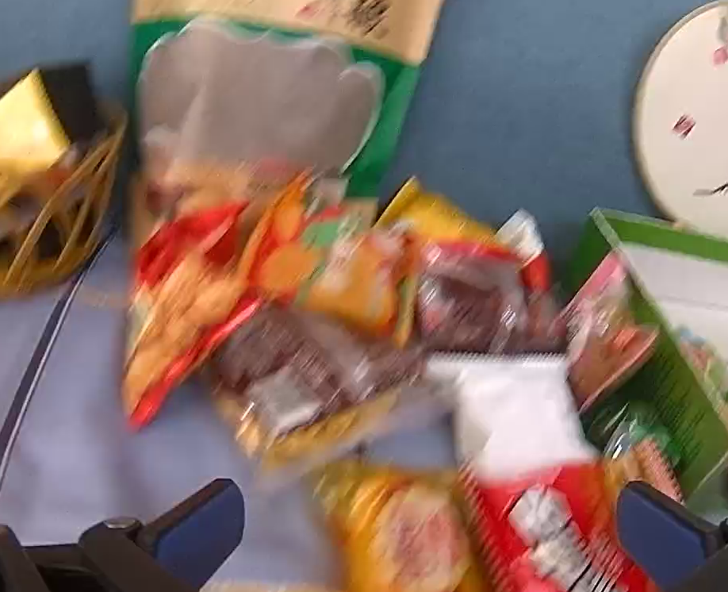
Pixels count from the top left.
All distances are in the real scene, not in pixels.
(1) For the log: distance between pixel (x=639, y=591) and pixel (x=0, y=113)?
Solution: 14.0in.
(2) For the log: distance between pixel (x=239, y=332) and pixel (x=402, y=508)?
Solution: 4.7in.
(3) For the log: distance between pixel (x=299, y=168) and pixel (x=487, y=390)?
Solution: 6.2in.
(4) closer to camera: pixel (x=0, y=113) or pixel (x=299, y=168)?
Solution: Pixel (x=0, y=113).
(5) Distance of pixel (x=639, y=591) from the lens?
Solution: 7.1in.
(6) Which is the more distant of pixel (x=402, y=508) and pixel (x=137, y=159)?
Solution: Pixel (x=137, y=159).
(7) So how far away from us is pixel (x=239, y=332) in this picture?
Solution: 10.8in.
